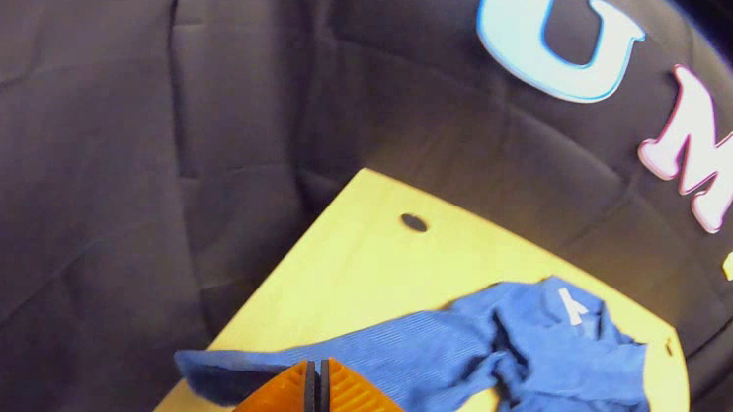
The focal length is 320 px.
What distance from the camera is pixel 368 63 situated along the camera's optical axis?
495mm

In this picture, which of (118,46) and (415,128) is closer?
(118,46)

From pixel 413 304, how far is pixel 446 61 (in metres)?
0.425

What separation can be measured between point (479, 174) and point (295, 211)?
423 millimetres

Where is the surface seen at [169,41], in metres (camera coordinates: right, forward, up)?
(-0.271, 0.348, 0.298)

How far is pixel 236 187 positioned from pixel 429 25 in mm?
498

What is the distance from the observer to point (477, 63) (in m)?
0.444

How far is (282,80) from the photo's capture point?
0.532 m

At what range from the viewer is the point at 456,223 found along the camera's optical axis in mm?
573

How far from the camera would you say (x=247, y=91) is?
50.2cm

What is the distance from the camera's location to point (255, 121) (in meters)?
0.549

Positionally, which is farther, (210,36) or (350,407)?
(210,36)

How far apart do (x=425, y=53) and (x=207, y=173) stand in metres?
0.452

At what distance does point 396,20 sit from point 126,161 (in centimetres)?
49.3

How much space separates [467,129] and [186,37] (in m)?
0.483

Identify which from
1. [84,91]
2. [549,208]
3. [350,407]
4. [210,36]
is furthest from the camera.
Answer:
[549,208]

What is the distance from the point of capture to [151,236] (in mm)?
470

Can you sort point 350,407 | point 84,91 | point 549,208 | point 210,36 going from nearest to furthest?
point 350,407 → point 84,91 → point 210,36 → point 549,208

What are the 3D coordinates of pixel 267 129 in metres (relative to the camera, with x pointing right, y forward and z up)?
(-0.185, 0.579, 0.173)

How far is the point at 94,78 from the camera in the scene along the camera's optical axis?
0.886 feet

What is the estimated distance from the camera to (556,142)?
47.1cm

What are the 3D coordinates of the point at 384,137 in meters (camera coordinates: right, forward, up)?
(0.037, 0.578, 0.144)
